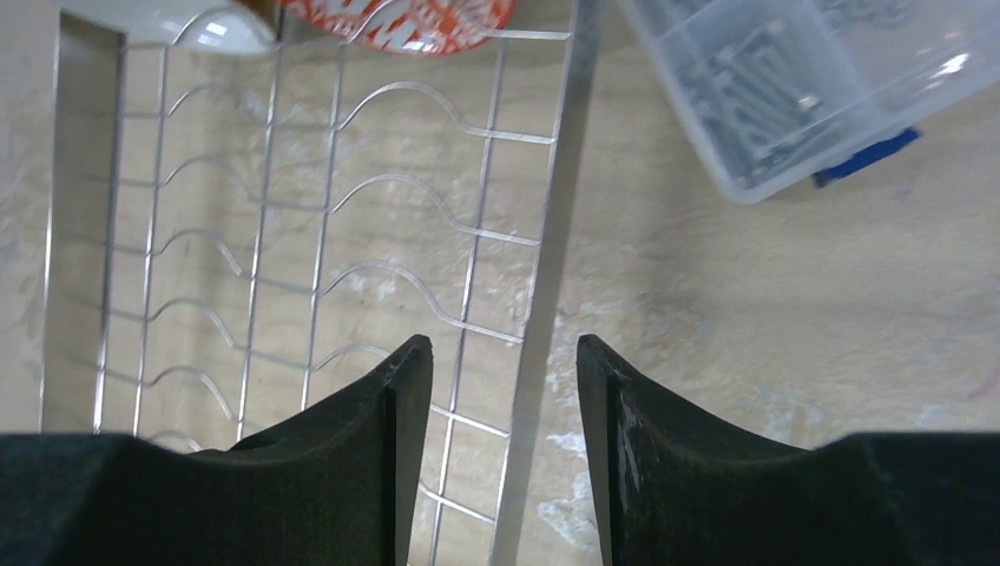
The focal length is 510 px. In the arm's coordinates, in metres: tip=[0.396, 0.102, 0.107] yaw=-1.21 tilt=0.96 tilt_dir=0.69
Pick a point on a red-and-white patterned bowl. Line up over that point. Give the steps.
Red-and-white patterned bowl: pixel (418, 26)
Where the gripper would land: (595, 322)
Gap right in the picture ≈ -0.065 m
Gap up in the picture ≈ 0.129 m
Picture right, in the arm's axes = (cos(yaw), sin(yaw)) = (cos(-1.21), sin(-1.21)) = (0.353, -0.936)
Picture up, in the arm's axes = (-sin(yaw), cos(yaw)) = (0.936, 0.353)
Move = gap right · picture right + gap up · picture up = -0.065 · (0.353, -0.936) + 0.129 · (0.936, 0.353) = (0.098, 0.106) m
Goal = tip + move = (0.396, 0.102) + (0.098, 0.106) = (0.494, 0.208) m
Distance to move = √(0.098² + 0.106²) = 0.144 m
Lined up already (within 0.02 m)? 0.144 ≥ 0.02, so no
